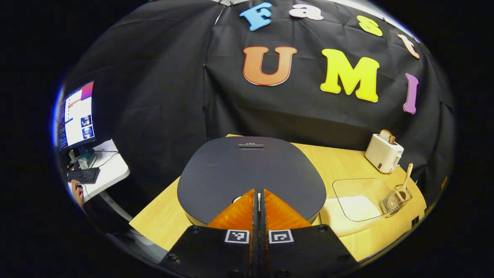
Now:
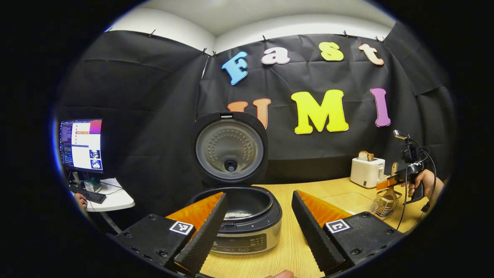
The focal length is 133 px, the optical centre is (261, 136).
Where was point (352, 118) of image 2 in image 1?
[382, 92]
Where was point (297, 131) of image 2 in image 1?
[323, 87]
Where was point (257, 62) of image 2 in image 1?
[284, 14]
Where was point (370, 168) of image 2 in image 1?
[389, 152]
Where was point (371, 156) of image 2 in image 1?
[392, 138]
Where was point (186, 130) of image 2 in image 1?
[193, 76]
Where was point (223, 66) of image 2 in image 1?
[242, 14]
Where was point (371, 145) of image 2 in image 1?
[392, 125]
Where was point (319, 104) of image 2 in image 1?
[353, 67]
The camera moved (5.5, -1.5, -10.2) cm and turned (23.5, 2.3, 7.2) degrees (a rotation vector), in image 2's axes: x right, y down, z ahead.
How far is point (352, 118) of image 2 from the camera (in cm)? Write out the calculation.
Same point in image 1: (382, 92)
Lens distortion: too large to triangulate
Depth: about 65.3 cm
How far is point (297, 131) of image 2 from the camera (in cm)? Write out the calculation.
Same point in image 1: (323, 87)
Lens distortion: too large to triangulate
Depth: about 77.1 cm
